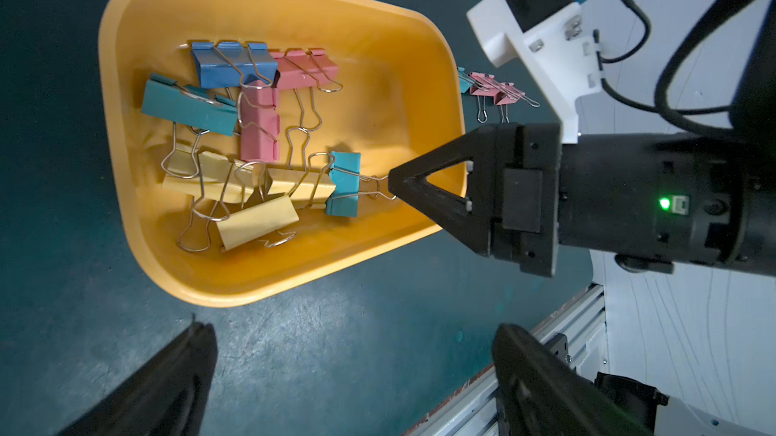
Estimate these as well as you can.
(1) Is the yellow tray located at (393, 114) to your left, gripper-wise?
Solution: No
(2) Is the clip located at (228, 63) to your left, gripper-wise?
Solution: Yes
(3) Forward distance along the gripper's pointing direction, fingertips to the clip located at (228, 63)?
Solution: 5.5 inches
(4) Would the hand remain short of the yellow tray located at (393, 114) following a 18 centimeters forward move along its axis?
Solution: Yes
